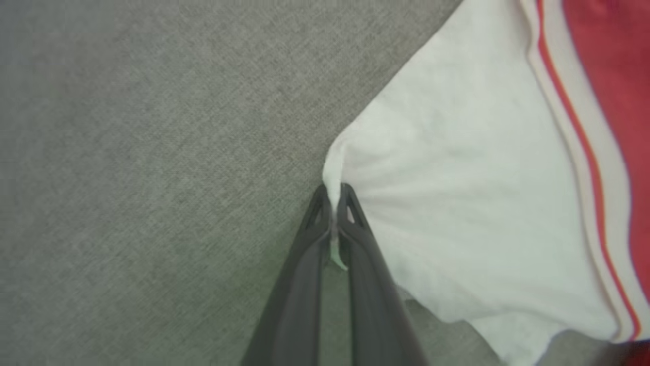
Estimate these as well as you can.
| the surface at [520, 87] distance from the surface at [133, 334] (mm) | 191 |
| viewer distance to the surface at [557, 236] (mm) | 98 |
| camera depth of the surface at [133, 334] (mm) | 102 |
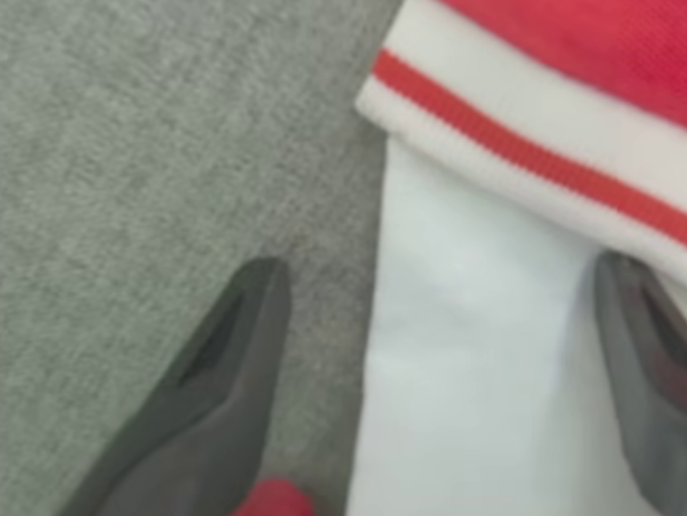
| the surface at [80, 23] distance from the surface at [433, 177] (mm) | 50 |
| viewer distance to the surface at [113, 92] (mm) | 103 |
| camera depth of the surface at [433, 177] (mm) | 96 |
